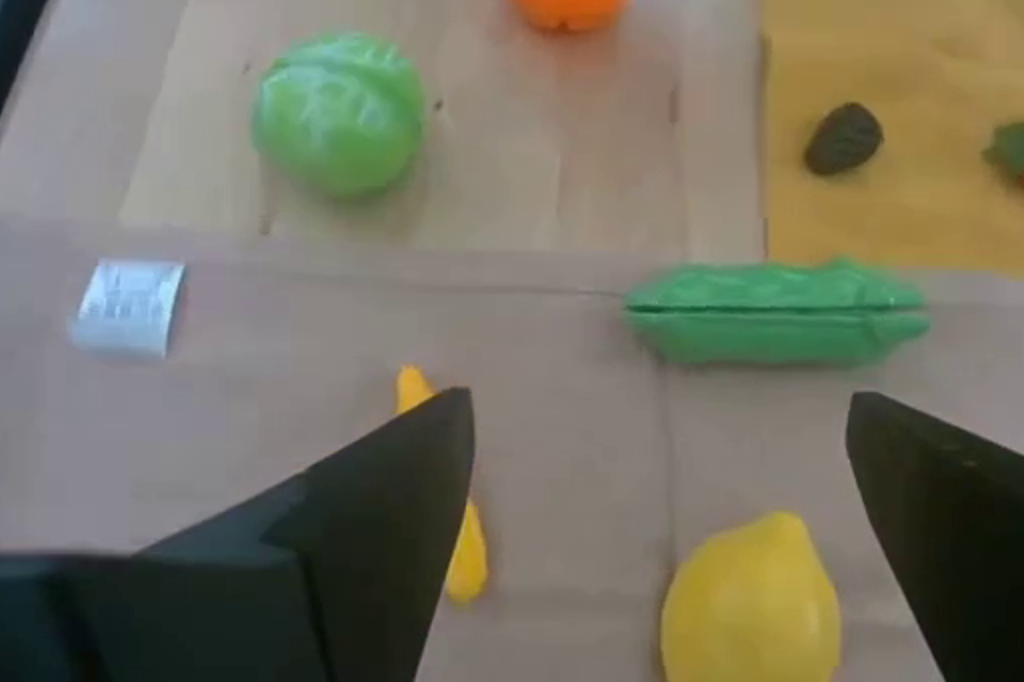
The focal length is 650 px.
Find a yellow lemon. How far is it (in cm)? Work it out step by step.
Location: (751, 601)
Edges: (666, 595), (836, 595)
Size in the image = 836 − 666 = 170 px
Physical size ≈ 4.2 cm
Depth = focal length × physical size ÷ size in the image = 650 × 4.2 ÷ 170 = 16.1 cm
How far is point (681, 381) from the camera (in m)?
0.21
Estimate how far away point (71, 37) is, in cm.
23.1
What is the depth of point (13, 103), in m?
0.22
